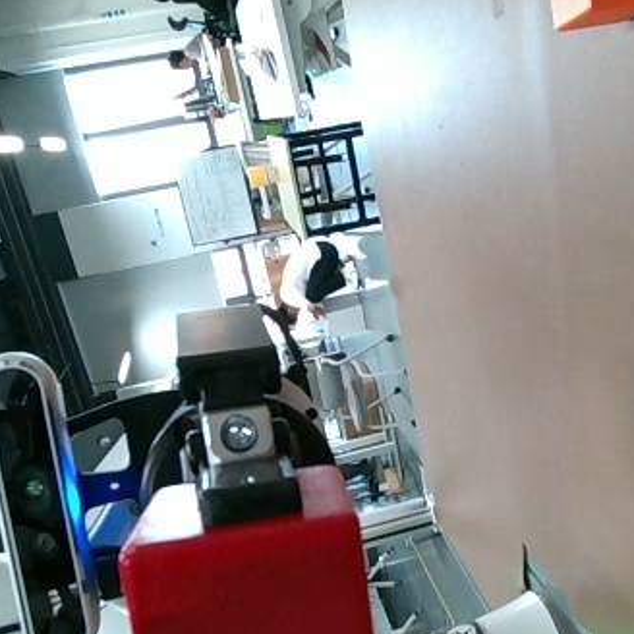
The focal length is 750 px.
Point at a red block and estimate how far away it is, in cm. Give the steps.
Location: (250, 611)
Edge pixels: (133, 631), (366, 594)
Apparent size = sqrt((366 - 133)^2 + (631 - 594)^2) = 236 px
Actual size ≈ 5.4 cm
Depth = focal length * actual size / apparent size = 750 * 5.4 / 236 = 17.2 cm
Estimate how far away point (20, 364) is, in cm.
26.5
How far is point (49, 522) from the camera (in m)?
0.276
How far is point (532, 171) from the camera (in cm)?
66.2
